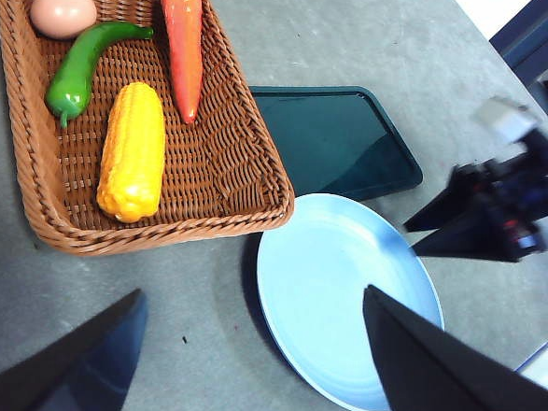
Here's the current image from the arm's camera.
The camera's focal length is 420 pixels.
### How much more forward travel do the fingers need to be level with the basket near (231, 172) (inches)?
The basket near (231, 172) is 10.4 inches ahead.

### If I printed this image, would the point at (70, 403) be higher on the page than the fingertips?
No.

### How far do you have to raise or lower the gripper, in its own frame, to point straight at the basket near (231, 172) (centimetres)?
Go 4.4 centimetres down.

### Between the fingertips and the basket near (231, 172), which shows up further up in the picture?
In the picture, the basket near (231, 172) appears further up.

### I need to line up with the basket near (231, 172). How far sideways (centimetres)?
It comes to 2.3 centimetres to the left.

